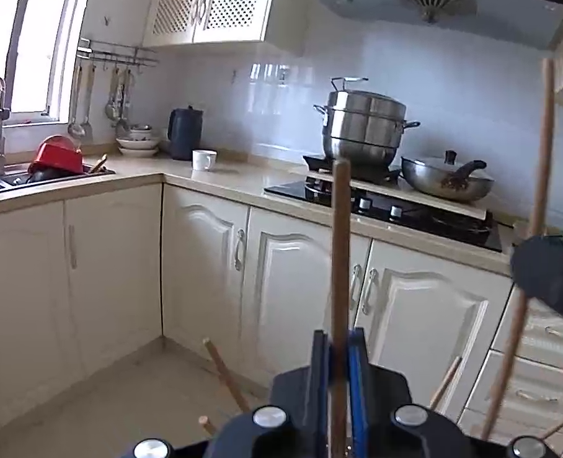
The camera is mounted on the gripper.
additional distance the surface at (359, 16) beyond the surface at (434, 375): 0.44 m
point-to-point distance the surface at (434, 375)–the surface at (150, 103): 1.81 m
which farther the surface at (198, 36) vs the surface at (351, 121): The surface at (198, 36)
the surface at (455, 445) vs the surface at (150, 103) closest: The surface at (455, 445)
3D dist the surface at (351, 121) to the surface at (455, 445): 1.22 m
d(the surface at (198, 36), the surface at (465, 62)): 1.15 m
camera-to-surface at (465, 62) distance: 1.29 m
